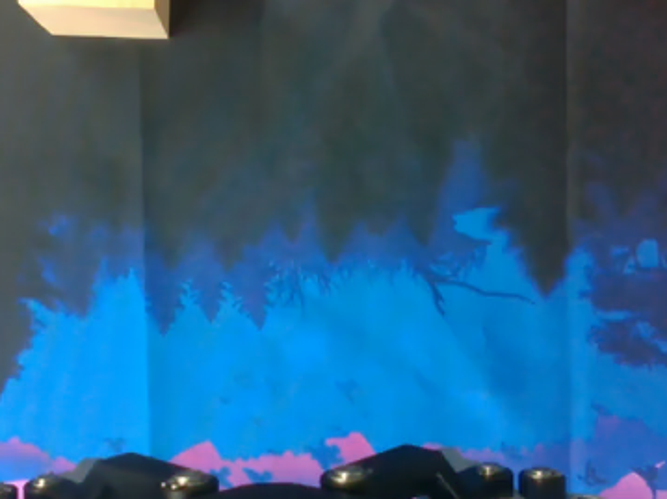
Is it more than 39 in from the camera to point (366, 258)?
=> no
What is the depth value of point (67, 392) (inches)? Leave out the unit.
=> 16.3
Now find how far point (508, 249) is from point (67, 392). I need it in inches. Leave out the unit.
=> 9.1
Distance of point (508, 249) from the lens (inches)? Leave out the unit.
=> 16.8
